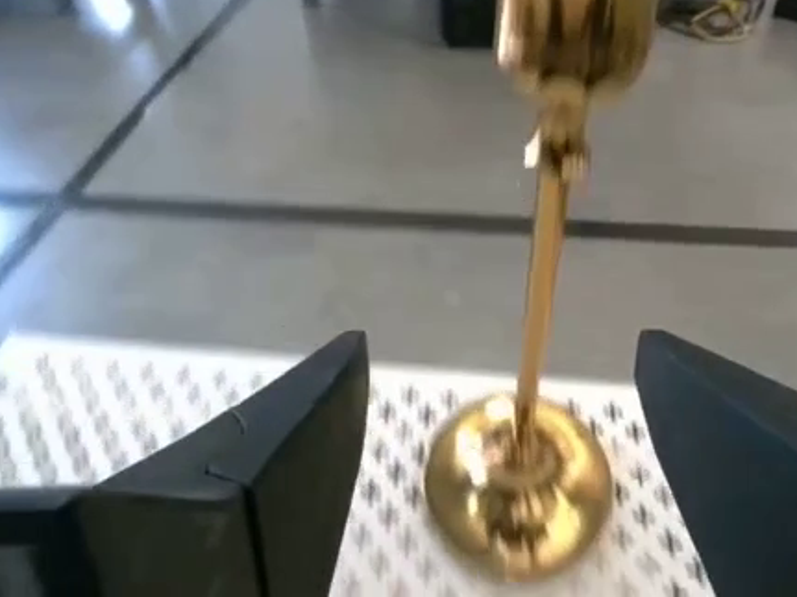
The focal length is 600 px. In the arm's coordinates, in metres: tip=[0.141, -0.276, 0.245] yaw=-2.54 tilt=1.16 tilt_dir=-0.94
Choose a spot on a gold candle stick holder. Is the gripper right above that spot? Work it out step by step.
Gold candle stick holder: at (518, 466)
Where the gripper would land: (515, 585)
Gap right in the image ≈ 0.004 m
Gap up in the image ≈ 0.035 m
Image right, in the arm's axes = (cos(yaw), sin(yaw)) = (cos(-2.54), sin(-2.54)) = (-0.824, -0.566)
Image up, in the arm's axes = (-sin(yaw), cos(yaw)) = (0.566, -0.824)
Move = gap right × image right + gap up × image up = 0.004 × (-0.824, -0.566) + 0.035 × (0.566, -0.824) = (0.017, -0.031) m
Goal = tip + move = (0.141, -0.276) + (0.017, -0.031) = (0.158, -0.307) m
Distance to move = √(0.017² + (-0.031)²) = 0.035 m
Lined up (within 0.02 m)? 0.035 ≥ 0.02, so no
